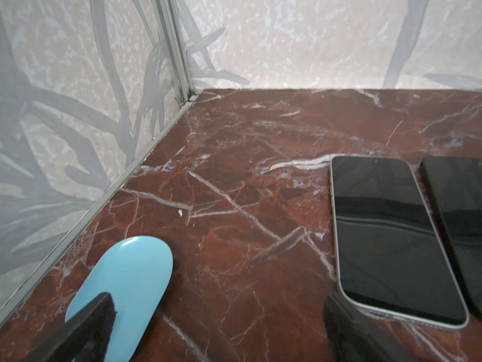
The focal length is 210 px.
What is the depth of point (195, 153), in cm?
30.0
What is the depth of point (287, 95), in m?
0.371
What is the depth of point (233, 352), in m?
0.142
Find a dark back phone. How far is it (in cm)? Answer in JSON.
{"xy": [395, 276], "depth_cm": 15.1}
